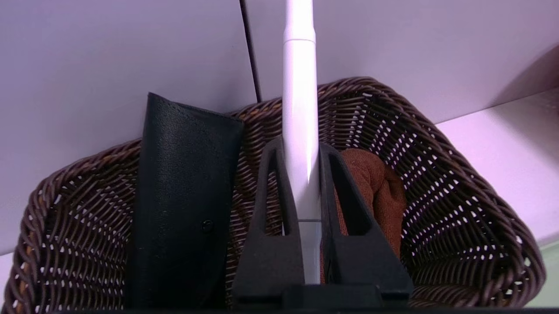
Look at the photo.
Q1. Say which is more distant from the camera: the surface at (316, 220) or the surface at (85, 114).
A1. the surface at (85, 114)

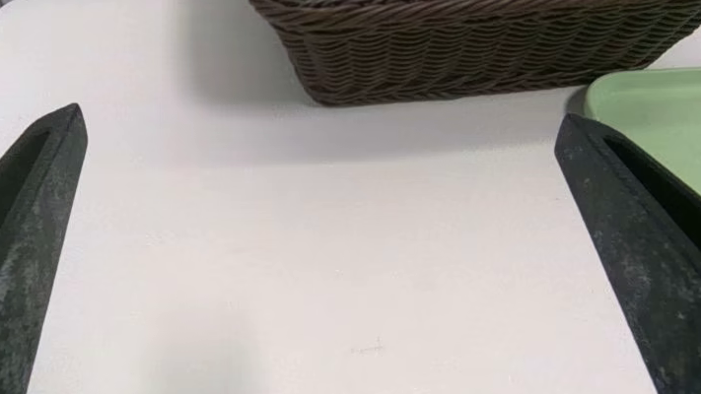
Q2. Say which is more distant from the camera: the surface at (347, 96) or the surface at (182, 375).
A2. the surface at (347, 96)

